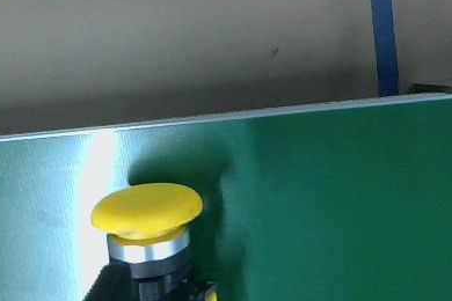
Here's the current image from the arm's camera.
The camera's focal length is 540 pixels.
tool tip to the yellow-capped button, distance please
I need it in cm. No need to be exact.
6 centimetres.
